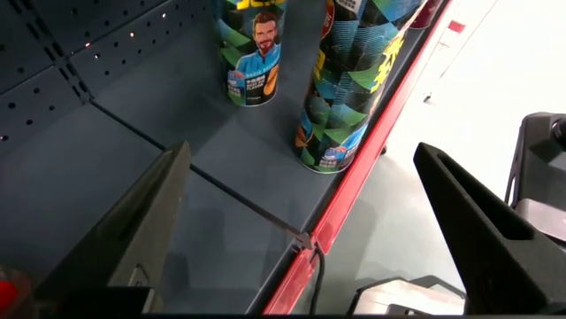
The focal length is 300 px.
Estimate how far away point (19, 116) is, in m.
0.290
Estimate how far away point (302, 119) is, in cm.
28.5
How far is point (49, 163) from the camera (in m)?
0.297
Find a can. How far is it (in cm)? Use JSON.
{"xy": [250, 19], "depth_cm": 26.5}
